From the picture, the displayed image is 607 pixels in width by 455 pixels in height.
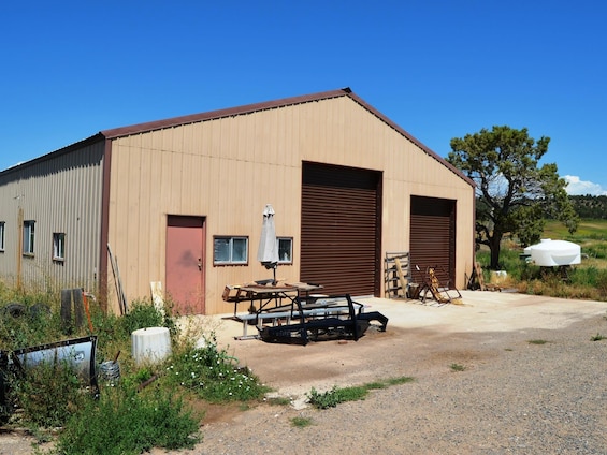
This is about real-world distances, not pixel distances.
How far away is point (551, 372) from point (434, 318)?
18.2 feet

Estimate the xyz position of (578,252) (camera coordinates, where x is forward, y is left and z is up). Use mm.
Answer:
(19033, -9830, -901)

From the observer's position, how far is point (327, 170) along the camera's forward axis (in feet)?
50.1

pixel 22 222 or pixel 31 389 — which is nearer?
pixel 31 389

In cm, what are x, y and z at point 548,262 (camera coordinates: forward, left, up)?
(1919, -882, -126)

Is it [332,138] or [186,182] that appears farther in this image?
[332,138]

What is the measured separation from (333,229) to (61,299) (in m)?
8.44

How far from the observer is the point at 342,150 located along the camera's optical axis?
15332 millimetres

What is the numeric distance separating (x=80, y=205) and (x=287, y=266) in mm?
5210

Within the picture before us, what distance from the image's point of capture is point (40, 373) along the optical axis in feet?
18.4

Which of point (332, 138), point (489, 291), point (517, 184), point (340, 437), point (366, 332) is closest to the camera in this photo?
point (340, 437)

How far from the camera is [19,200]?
16487 millimetres

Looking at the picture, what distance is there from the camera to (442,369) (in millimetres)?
7616

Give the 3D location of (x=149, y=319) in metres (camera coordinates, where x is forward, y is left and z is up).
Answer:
(8.63, 2.47, -1.47)

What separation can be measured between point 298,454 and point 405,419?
1.36m

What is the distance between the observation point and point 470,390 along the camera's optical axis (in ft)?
21.2

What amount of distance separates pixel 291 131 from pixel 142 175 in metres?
4.38

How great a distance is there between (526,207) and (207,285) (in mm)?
17712

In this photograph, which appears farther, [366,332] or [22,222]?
[22,222]

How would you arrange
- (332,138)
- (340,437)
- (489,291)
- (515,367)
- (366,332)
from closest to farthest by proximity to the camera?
(340,437) → (515,367) → (366,332) → (332,138) → (489,291)

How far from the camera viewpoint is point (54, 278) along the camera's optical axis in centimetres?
1289

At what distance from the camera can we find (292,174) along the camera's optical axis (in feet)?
46.5

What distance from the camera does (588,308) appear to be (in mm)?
14532
